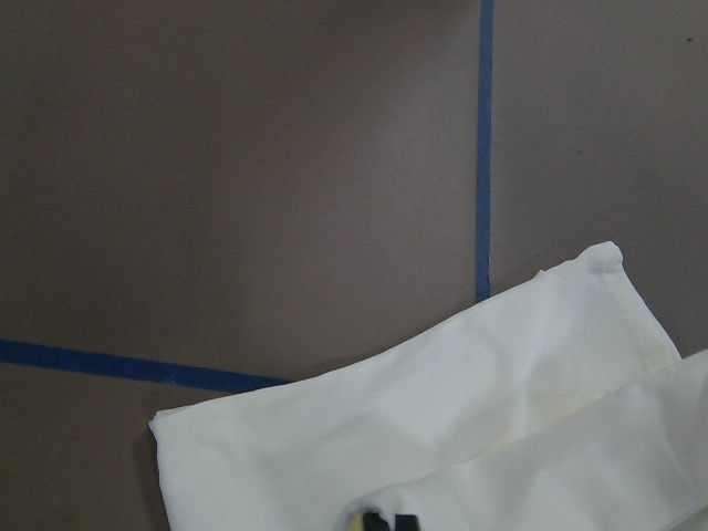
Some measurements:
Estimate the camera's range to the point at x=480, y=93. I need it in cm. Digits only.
35.4
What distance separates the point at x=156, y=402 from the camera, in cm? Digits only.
24.5
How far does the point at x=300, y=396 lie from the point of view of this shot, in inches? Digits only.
10.2
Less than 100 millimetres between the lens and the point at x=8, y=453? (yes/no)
no
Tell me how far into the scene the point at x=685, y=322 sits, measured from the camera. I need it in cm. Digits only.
34.0
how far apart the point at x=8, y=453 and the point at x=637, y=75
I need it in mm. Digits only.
471
